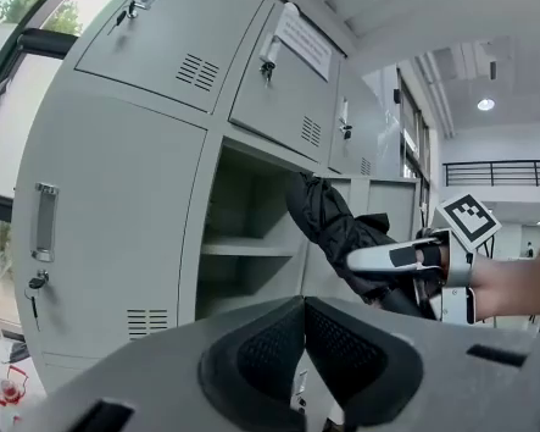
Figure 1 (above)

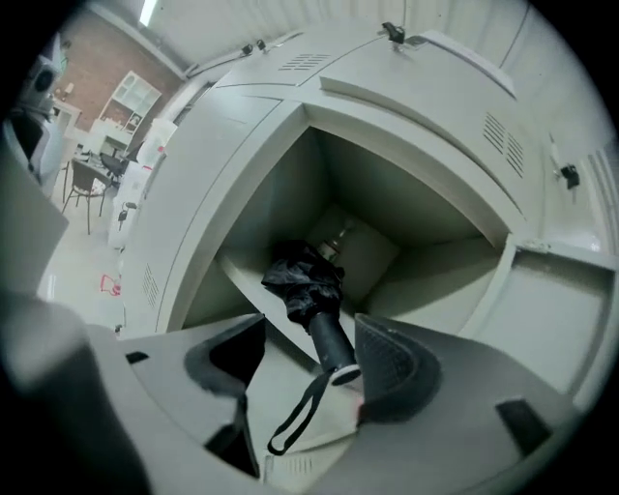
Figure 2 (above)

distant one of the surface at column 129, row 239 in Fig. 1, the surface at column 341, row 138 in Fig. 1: the surface at column 341, row 138 in Fig. 1
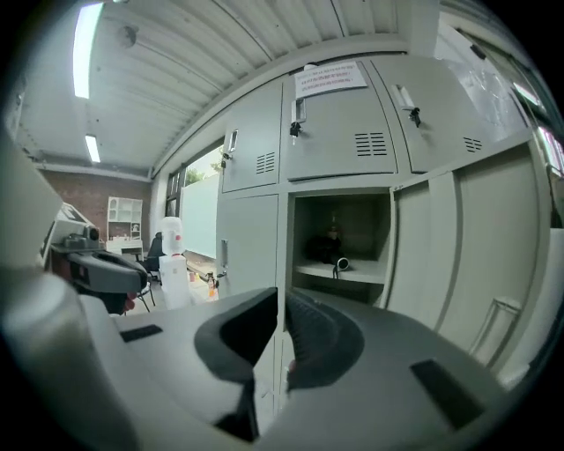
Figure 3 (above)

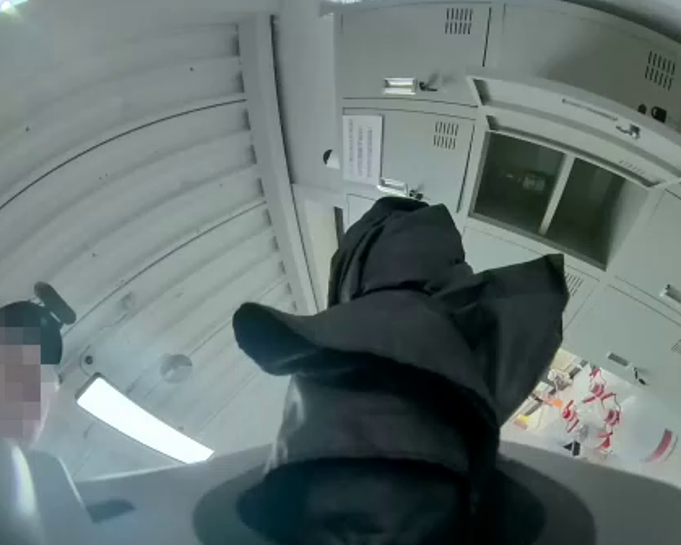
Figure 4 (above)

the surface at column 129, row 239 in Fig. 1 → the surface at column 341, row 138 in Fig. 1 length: 57 cm
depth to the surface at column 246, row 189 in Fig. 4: 177 cm
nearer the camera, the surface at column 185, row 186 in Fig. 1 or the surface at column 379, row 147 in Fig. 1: the surface at column 185, row 186 in Fig. 1
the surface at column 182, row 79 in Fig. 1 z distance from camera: 27 cm
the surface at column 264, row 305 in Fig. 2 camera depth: 17 cm
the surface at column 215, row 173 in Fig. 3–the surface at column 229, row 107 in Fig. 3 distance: 100 cm
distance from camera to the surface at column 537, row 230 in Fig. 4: 58 cm
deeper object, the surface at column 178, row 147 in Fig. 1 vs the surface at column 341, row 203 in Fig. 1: the surface at column 178, row 147 in Fig. 1
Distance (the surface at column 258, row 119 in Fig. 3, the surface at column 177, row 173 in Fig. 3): 339 cm
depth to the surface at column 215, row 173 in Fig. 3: 193 cm
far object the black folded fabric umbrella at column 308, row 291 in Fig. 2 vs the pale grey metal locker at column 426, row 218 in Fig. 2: the pale grey metal locker
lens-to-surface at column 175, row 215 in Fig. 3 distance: 253 cm
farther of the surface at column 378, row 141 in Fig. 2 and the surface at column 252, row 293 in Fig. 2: the surface at column 252, row 293 in Fig. 2
